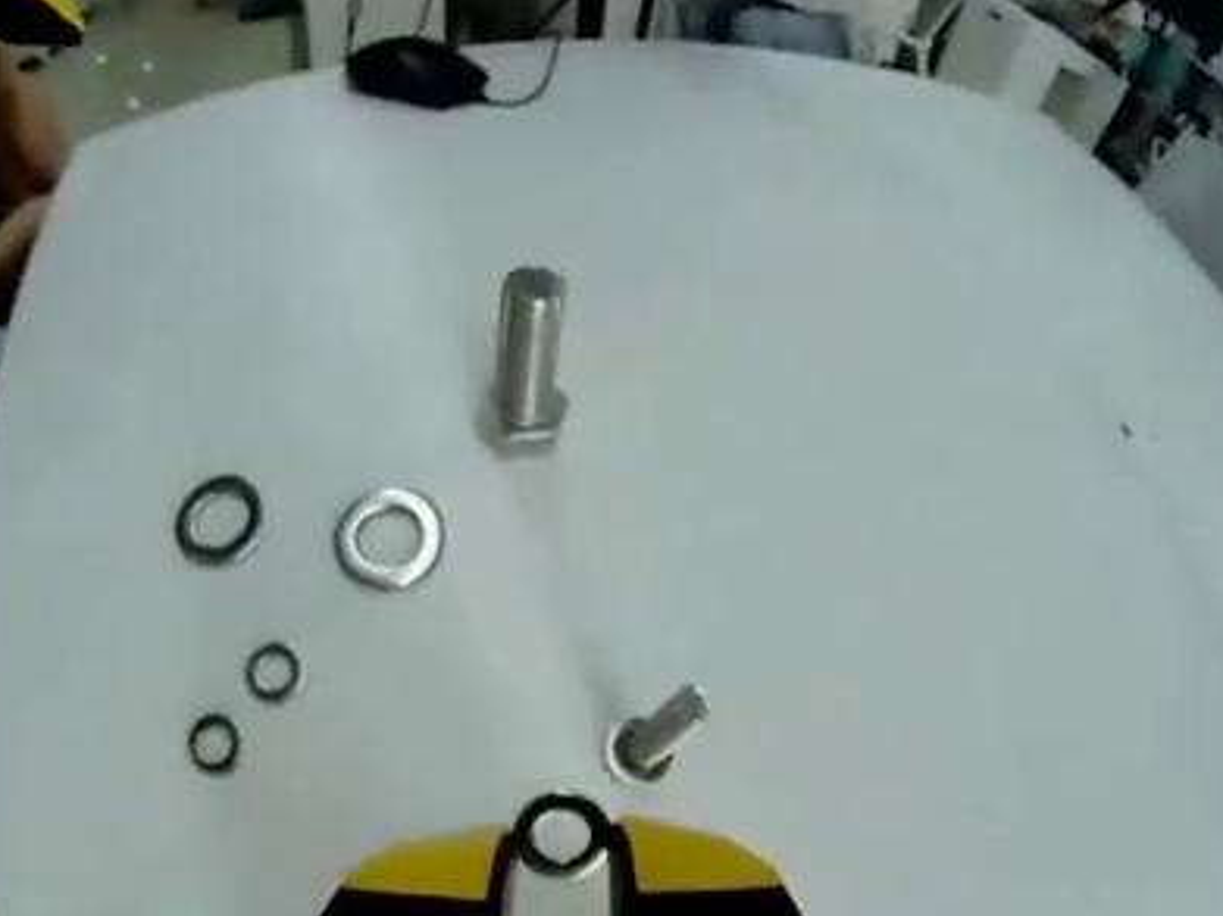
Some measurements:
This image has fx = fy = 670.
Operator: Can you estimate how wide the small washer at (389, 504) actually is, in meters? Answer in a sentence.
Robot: For the small washer at (389, 504), the width is 0.036 m.
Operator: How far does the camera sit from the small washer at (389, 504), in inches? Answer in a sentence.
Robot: The estimated depth of the small washer at (389, 504) from the camera is 8.7 in.
